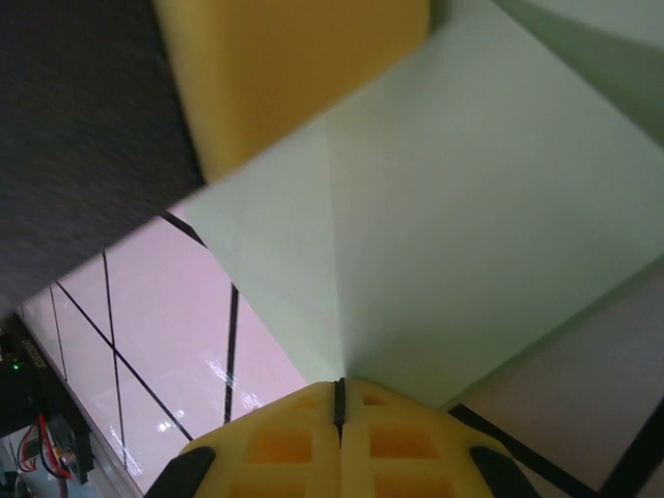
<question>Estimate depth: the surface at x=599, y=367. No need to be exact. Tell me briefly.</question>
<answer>The camera is separated from the surface at x=599, y=367 by 6 cm.</answer>
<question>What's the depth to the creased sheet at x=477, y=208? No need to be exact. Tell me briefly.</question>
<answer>In this image, the depth of the creased sheet at x=477, y=208 is roughly 7 cm.</answer>
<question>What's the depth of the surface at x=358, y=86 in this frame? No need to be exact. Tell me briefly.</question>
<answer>The estimated depth of the surface at x=358, y=86 from the camera is 5 cm.</answer>
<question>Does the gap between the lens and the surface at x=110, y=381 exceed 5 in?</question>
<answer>Yes.</answer>
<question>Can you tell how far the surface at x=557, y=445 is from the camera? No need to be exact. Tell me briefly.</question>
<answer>The depth of the surface at x=557, y=445 is 7 cm.</answer>
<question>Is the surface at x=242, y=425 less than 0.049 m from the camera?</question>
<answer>No.</answer>
